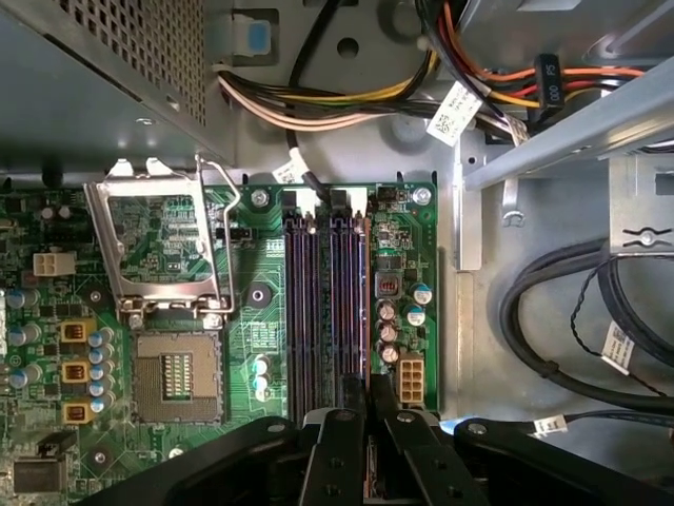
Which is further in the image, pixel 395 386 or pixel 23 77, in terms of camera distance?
pixel 395 386

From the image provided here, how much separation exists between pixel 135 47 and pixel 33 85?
25mm

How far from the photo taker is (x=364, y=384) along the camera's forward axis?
0.159 metres

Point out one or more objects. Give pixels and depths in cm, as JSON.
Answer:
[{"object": "open processor socket", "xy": [174, 373], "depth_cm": 18.8}]

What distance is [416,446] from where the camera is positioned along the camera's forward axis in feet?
0.318

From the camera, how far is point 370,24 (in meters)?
0.192

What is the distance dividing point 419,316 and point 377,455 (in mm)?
69

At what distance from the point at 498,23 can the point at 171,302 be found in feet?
0.545

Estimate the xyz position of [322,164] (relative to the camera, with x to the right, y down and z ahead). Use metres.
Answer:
(-0.007, -0.043, 0.194)

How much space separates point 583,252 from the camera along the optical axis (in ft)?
0.606

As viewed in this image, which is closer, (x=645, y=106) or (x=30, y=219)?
(x=645, y=106)

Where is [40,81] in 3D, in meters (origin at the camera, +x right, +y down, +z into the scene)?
(-0.065, -0.038, 0.089)

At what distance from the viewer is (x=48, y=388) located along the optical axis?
0.621ft

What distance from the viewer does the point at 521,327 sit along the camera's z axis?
0.660 feet

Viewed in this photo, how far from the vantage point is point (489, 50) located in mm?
156

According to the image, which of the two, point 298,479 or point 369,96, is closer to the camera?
point 298,479

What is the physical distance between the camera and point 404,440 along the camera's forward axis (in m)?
0.102

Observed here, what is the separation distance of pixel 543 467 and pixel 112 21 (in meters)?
0.136
